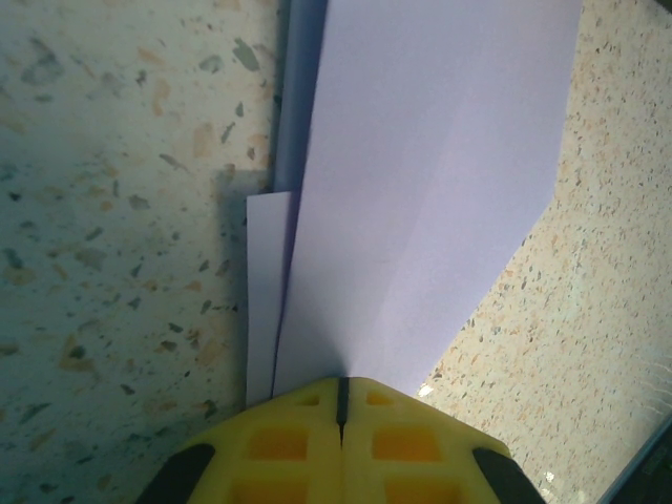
Can you tell if the thin pale-purple paper sheet near (420, 189) is closer to the camera than the spot at (590, 104)? True or false?
=> true
Depth-wise, which is further back, the spot at (330, 288) or the spot at (607, 359)?
=> the spot at (607, 359)
How far does the spot at (306, 450) lie from the point of view of this shot? Roughly is fine. Say it as you would aloud.
=> seven centimetres
Guess how far the spot at (297, 113) is from the lens. Roughly is fine. Say it as you would aloud.
=> seven centimetres
Depth estimate for the spot at (273, 91), please. Roughly is fine. Say it as you would aloud.
=> seven centimetres
Tell me how far into the scene the spot at (141, 243) sits, measured from the camera. Roughly is fine. Say it as you would aloud.
=> six centimetres
What's the straight distance from the spot at (330, 288) over to the thin pale-purple paper sheet near (420, 189)? Roughly is fine. Say it as you would aloud.
=> three centimetres
